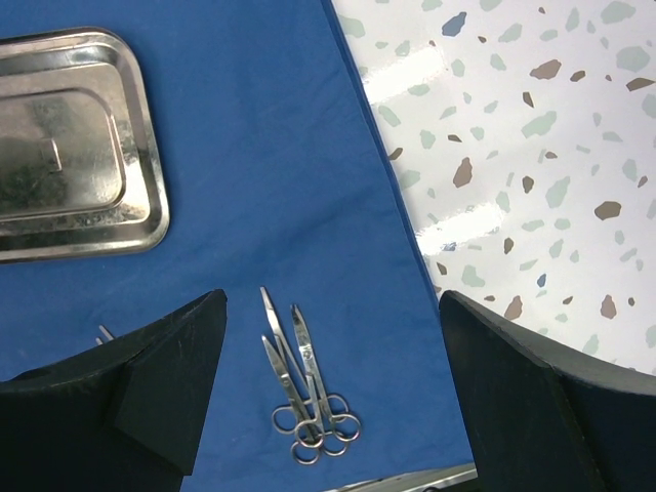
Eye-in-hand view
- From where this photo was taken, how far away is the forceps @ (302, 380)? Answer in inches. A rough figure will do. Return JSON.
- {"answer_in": 14}
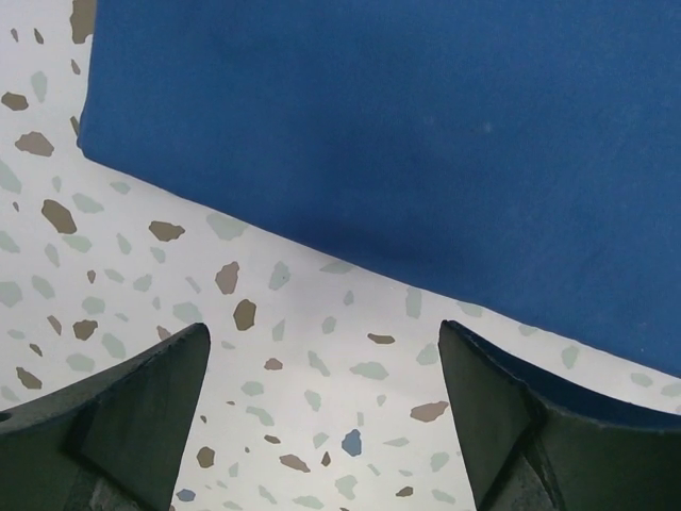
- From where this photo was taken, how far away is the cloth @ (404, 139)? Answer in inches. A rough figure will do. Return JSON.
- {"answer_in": 7}
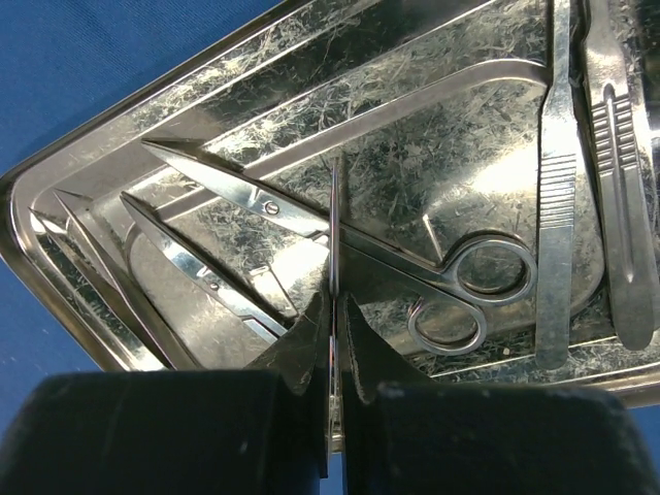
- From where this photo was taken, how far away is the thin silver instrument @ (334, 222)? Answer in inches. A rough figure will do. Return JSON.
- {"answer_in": 5}
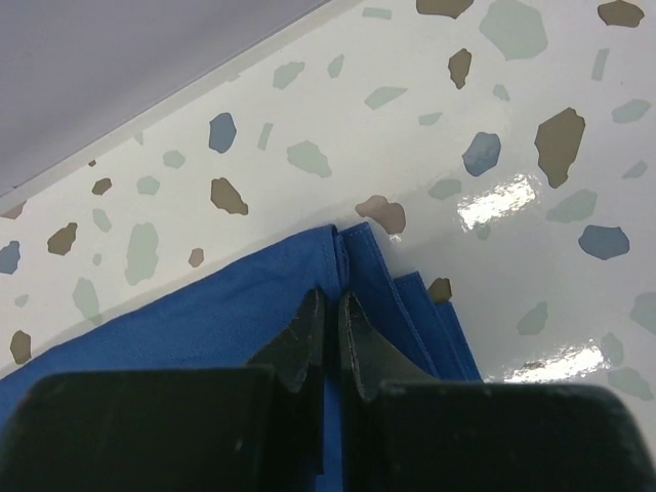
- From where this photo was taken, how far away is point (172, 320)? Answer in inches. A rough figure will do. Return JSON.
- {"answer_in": 7}
